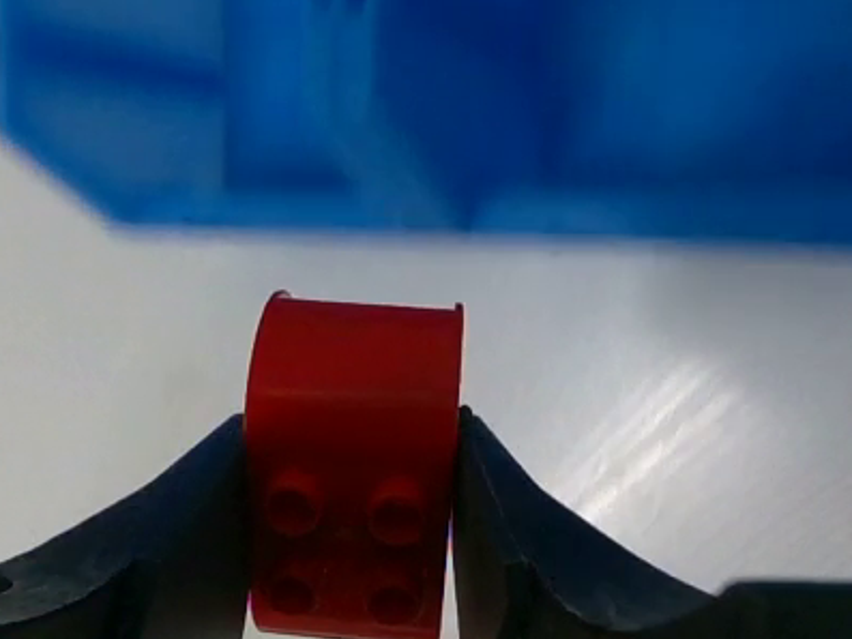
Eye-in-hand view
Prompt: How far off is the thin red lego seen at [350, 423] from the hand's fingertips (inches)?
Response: 0.9 inches.

